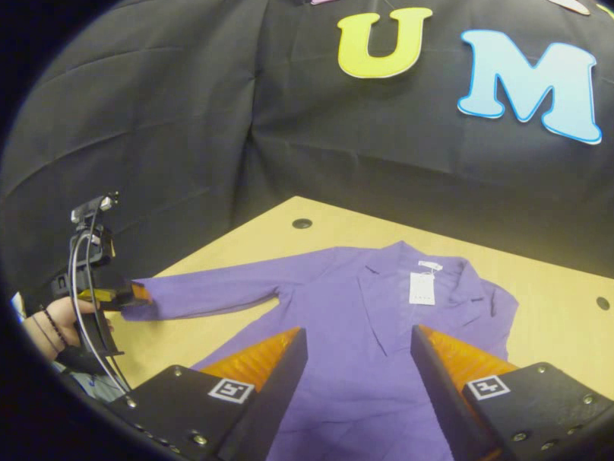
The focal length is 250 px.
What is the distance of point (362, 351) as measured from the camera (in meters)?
0.29

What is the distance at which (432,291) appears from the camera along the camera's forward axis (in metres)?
0.39

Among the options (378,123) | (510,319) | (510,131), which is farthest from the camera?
(378,123)

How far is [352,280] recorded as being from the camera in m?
0.44

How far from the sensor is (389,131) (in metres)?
0.58

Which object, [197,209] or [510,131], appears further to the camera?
[197,209]

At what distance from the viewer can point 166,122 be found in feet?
2.17

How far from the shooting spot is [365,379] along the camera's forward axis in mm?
239

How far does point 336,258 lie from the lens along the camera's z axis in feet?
1.58

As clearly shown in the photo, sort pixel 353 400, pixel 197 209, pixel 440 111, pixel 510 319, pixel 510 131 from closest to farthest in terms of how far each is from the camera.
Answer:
pixel 353 400
pixel 510 319
pixel 510 131
pixel 440 111
pixel 197 209

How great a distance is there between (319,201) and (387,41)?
0.64m

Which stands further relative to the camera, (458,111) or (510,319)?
(458,111)

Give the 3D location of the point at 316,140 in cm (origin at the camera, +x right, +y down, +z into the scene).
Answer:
(2.1, -33.1, 74.6)

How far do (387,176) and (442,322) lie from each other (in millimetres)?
467

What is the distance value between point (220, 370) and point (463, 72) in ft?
2.29

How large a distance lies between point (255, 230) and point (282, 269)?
0.20 m

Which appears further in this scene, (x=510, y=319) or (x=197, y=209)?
(x=197, y=209)

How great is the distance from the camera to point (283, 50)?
2.172 ft

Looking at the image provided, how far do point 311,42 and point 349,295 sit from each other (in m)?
0.87

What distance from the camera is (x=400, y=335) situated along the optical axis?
1.045 feet

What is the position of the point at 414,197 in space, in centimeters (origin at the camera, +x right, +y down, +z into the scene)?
(28.7, -10.2, 60.5)

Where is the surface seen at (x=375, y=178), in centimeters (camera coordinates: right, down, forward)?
(19.2, -17.1, 66.5)

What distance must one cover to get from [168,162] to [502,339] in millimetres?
1041
